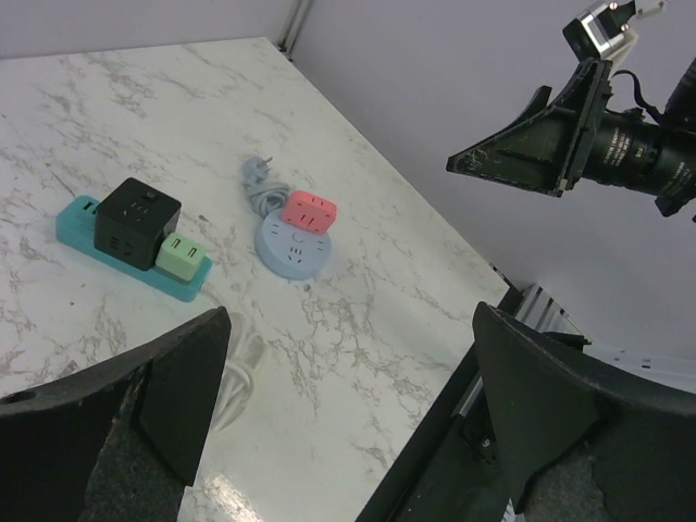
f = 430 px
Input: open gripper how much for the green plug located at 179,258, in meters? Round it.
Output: Roughly 0.04 m.
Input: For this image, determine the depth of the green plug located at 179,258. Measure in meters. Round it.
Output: Roughly 0.43 m.
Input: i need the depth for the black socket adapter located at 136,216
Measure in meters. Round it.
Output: Roughly 0.41 m.
